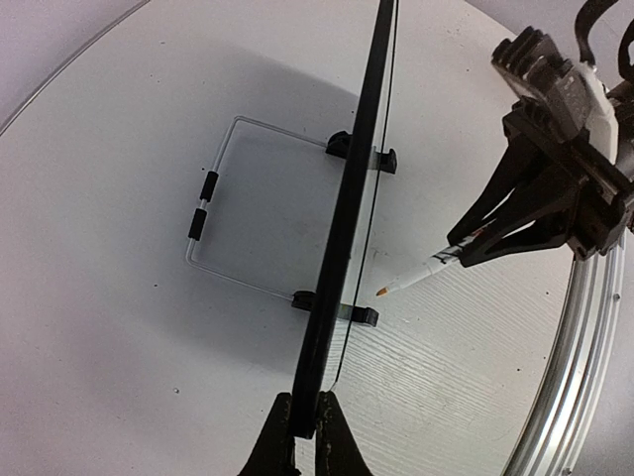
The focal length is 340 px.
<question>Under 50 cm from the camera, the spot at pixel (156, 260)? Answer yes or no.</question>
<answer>yes</answer>
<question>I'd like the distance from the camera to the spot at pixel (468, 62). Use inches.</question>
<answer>About 17 in.</answer>
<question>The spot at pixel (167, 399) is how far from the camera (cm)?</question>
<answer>It's roughly 24 cm from the lens.</answer>
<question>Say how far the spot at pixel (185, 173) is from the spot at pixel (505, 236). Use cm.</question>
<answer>It comes to 28 cm.</answer>
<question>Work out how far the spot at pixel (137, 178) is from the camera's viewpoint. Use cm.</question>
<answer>It's 30 cm away.</answer>
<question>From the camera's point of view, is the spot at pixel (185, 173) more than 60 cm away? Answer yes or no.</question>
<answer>no</answer>
